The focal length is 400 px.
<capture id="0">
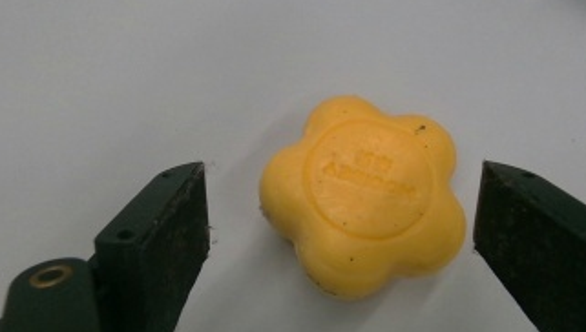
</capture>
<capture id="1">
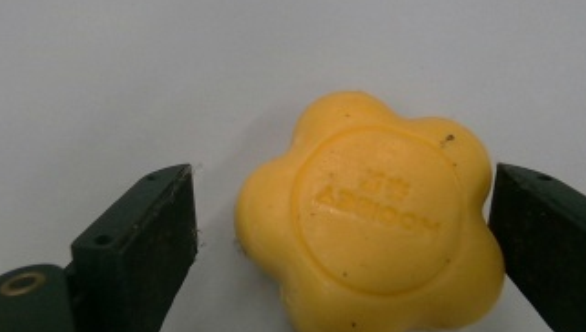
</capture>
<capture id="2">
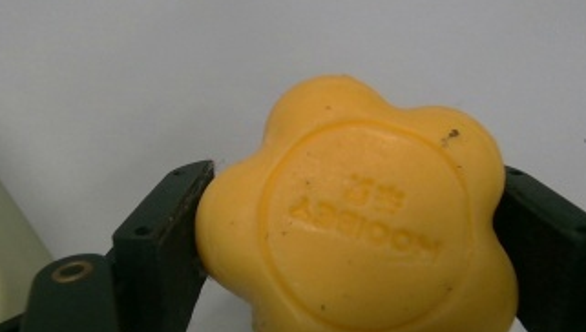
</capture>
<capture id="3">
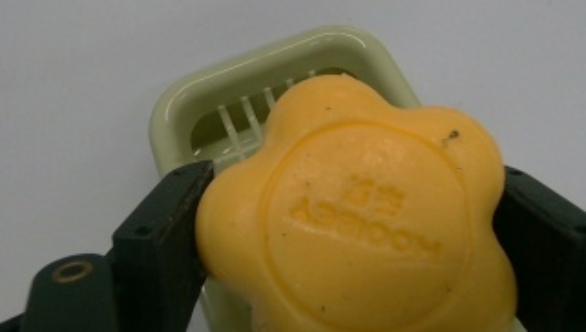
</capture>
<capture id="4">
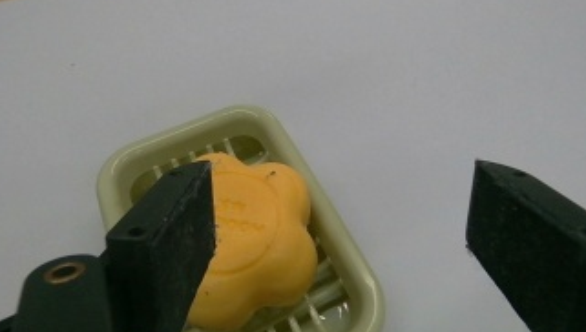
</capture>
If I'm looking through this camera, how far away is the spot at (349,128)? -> 221 mm
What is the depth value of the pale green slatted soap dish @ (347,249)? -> 151 mm
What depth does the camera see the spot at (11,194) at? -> 197 mm
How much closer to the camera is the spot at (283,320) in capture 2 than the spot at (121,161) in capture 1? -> 61 mm
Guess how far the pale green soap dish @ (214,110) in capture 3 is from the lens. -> 139 mm
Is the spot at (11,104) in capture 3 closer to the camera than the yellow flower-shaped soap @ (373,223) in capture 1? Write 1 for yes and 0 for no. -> 0
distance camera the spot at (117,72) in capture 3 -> 169 mm
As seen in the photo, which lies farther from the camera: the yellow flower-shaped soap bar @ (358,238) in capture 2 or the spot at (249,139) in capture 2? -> the spot at (249,139) in capture 2
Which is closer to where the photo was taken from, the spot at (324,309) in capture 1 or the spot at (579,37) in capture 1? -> the spot at (324,309) in capture 1
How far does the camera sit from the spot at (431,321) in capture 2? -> 67 mm
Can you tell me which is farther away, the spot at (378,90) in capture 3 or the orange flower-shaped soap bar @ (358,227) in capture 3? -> the spot at (378,90) in capture 3
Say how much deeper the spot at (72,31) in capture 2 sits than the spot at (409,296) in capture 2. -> 117 mm
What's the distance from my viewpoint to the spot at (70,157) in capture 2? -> 163 mm
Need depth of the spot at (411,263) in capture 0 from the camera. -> 112 mm
